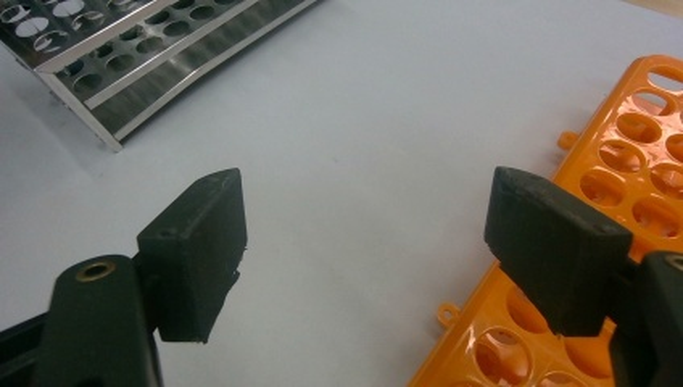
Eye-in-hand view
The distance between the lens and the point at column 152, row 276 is 6.9 centimetres.
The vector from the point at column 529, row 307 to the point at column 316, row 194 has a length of 13.0 centimetres.
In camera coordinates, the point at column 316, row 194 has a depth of 22.0 centimetres.
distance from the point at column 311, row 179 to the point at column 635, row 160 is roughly 16.8 centimetres
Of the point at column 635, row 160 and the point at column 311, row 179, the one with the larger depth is the point at column 311, row 179.
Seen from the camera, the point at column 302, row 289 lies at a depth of 18.9 centimetres.
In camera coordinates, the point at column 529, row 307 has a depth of 13.1 centimetres.
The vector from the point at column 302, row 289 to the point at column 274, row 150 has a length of 9.9 centimetres.
